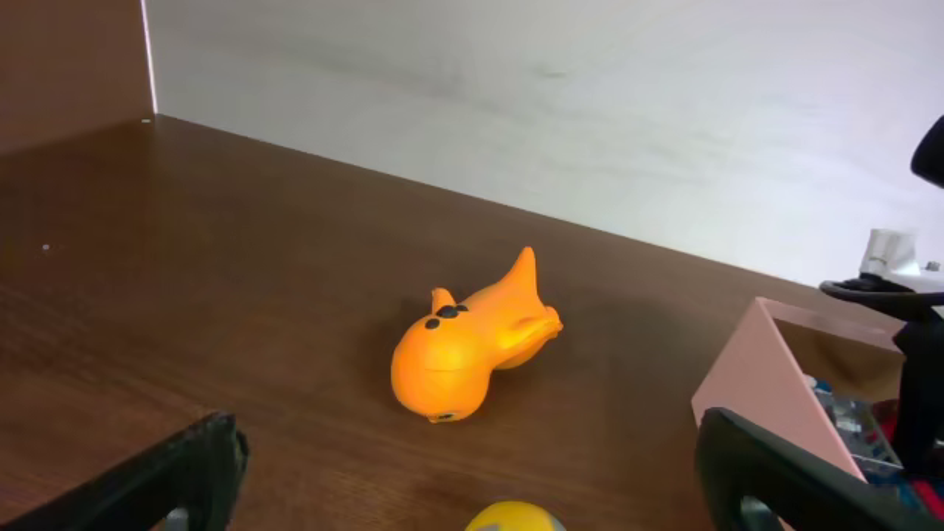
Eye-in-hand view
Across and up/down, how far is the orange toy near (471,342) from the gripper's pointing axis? Shift 0.002 metres to the left and 0.097 metres down.
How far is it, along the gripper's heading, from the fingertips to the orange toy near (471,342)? Still 0.169 metres.
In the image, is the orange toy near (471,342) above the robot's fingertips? Yes.
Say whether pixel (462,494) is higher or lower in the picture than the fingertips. In the picture, pixel (462,494) appears lower than the fingertips.
